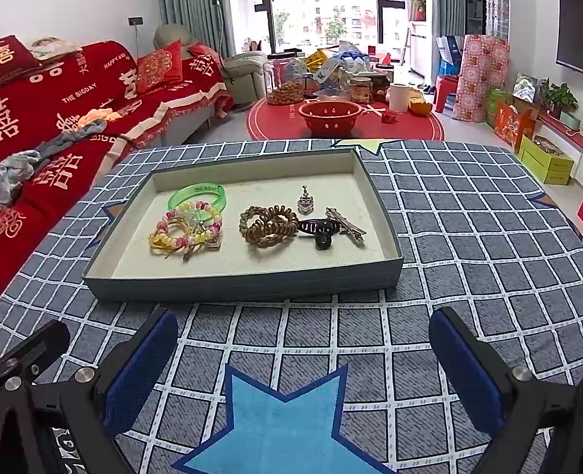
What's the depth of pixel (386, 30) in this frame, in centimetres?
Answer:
Roughly 363.3 cm
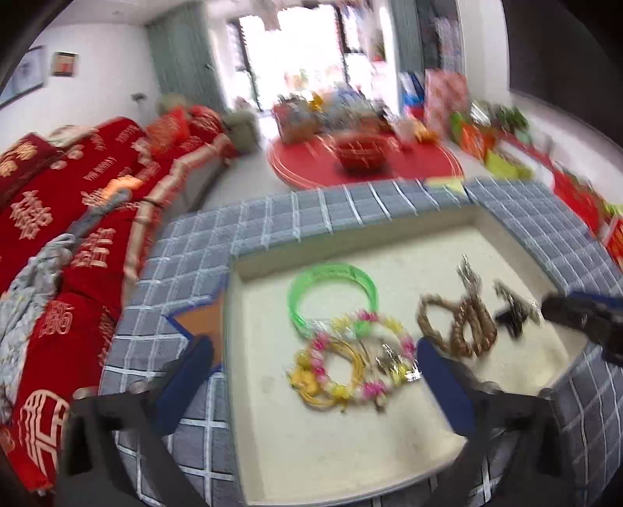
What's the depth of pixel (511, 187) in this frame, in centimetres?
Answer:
Roughly 30.6 cm
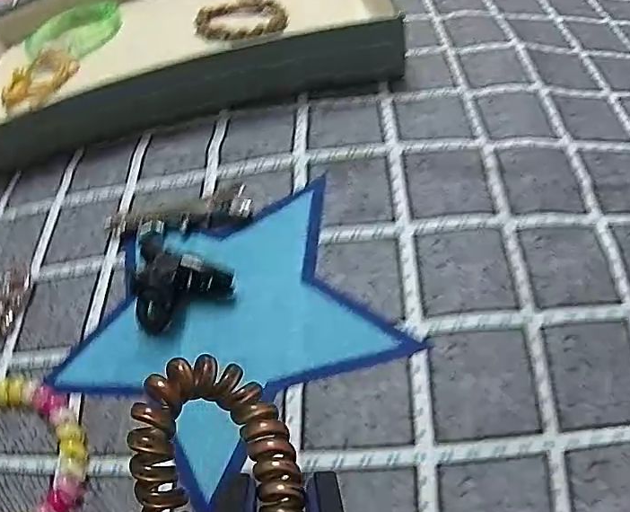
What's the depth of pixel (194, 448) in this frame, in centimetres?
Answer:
Roughly 15.9 cm
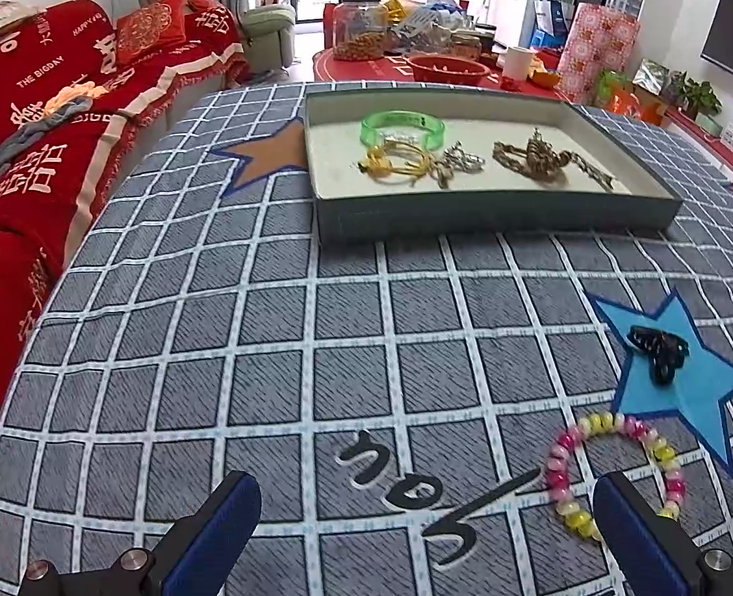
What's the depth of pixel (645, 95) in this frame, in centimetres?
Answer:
Roughly 172.2 cm
